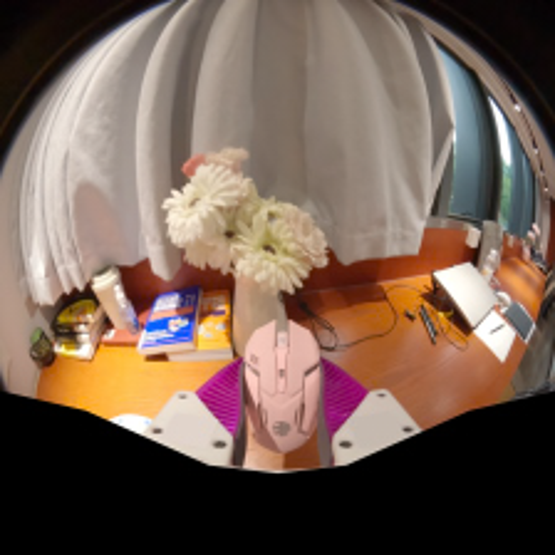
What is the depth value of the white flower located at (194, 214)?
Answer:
Approx. 23.8 cm
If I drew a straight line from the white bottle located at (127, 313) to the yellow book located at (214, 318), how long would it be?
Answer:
Approx. 21.8 cm
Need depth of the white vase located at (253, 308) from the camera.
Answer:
Approx. 37.9 cm
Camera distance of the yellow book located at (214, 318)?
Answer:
Approx. 49.2 cm
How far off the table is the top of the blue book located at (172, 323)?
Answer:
Approx. 6.1 cm
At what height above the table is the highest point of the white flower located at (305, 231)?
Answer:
Approx. 30.2 cm
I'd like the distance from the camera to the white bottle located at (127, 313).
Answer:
Approx. 41.5 cm
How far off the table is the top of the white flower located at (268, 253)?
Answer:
Approx. 28.8 cm
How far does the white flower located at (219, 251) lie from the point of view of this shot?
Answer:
Approx. 26.7 cm
